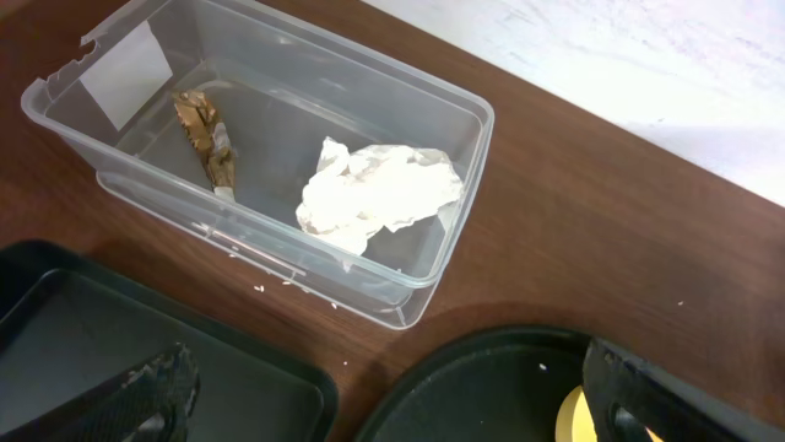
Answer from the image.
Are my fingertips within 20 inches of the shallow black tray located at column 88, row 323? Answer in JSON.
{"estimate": true}
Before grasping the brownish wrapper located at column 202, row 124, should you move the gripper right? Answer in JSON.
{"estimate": false}
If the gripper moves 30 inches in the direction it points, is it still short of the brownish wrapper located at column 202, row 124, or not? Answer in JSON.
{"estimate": false}
